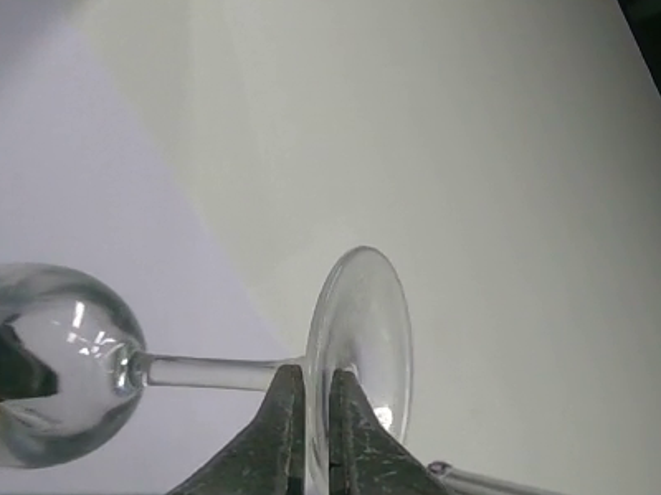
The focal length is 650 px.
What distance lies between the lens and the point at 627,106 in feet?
5.05

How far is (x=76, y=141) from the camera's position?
909 millimetres

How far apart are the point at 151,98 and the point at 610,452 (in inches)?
46.89

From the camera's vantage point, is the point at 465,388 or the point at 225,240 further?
the point at 465,388

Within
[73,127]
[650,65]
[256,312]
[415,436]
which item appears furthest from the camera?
[650,65]

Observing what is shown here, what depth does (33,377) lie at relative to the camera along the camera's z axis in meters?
0.23

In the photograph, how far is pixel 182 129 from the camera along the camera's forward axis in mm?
1001

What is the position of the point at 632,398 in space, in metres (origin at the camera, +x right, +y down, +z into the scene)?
(0.689, 0.345, 1.451)

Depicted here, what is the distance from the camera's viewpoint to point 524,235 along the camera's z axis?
132.9 cm

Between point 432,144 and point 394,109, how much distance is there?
0.10m

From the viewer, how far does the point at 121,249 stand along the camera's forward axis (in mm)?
915

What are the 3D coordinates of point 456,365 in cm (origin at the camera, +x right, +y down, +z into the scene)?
(23.8, 22.3, 120.7)

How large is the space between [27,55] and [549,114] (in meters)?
1.02

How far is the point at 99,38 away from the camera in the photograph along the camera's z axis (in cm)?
95.6

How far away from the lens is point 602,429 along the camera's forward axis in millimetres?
1393

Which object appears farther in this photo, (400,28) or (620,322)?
(620,322)

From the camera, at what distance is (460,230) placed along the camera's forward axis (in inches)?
48.96

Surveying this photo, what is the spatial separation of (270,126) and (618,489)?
109.2cm

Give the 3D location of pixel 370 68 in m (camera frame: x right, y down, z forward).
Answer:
(0.072, -0.318, 1.183)

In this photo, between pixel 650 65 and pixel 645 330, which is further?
pixel 650 65

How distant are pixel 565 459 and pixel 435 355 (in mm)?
415

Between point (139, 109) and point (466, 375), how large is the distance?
2.438 feet

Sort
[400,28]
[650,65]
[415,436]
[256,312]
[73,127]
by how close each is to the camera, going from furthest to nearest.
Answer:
[650,65] > [400,28] > [415,436] > [256,312] > [73,127]
